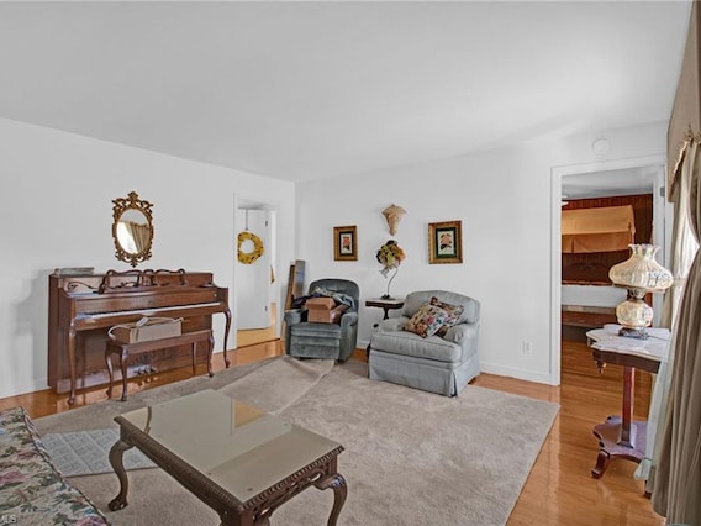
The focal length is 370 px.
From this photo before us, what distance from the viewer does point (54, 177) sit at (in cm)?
351

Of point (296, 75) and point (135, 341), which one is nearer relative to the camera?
point (296, 75)

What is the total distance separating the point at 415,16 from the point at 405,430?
2546mm

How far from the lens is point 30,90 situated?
8.80 feet

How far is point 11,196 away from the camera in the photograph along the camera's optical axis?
3279 mm

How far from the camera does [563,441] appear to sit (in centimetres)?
254

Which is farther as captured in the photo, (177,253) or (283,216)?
(283,216)

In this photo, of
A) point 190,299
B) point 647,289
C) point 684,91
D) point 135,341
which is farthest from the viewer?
point 190,299

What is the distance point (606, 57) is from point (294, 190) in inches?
174

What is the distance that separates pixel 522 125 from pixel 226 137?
2.73 metres

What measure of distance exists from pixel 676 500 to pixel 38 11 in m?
3.52

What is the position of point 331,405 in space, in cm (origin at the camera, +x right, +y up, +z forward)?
(-16, -119, 312)

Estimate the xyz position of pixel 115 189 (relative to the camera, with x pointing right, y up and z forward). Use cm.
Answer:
(-242, 76, 390)

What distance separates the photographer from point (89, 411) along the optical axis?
9.78 feet

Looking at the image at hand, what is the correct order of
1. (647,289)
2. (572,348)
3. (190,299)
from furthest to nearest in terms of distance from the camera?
(572,348) > (190,299) > (647,289)

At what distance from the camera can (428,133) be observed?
3.48 meters

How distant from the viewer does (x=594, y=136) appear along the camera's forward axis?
134 inches

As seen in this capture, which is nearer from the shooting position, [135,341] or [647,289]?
[647,289]

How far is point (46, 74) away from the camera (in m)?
2.45

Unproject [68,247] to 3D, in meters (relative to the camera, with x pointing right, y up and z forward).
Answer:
(-2.69, 0.15, 3.61)

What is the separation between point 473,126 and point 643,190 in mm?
3897

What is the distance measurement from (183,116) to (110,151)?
51.2 inches

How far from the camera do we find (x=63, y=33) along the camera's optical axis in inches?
78.4
